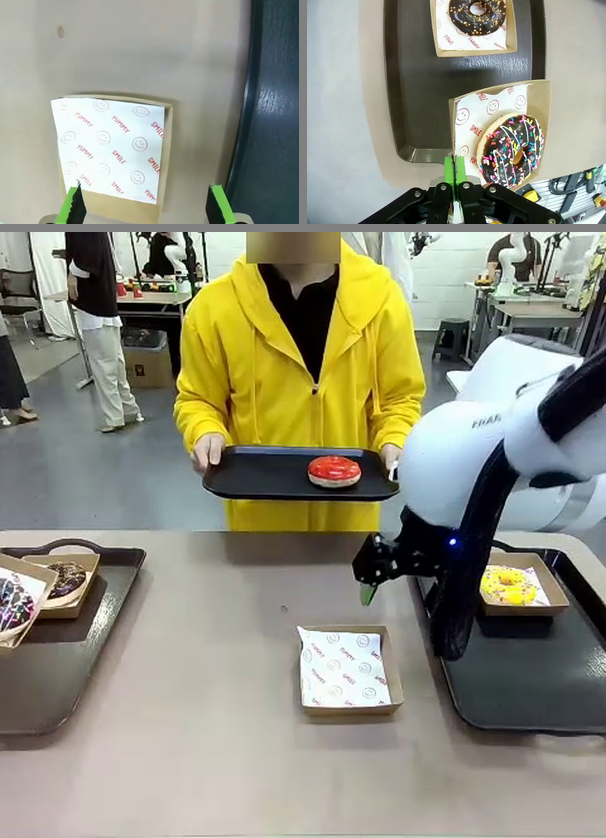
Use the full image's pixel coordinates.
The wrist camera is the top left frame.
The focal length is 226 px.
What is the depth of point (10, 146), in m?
0.319
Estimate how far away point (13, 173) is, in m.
0.330
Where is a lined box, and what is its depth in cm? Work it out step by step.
Pixel: (166, 155)
Opposite edges: (58, 152), (168, 163)
Apparent size = √((168 − 58)² + (163 − 152)²) = 111 px
Physical size ≈ 13.4 cm
Depth = focal length × physical size / apparent size = 226 × 13.4 / 111 = 27.3 cm
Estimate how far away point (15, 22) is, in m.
0.274
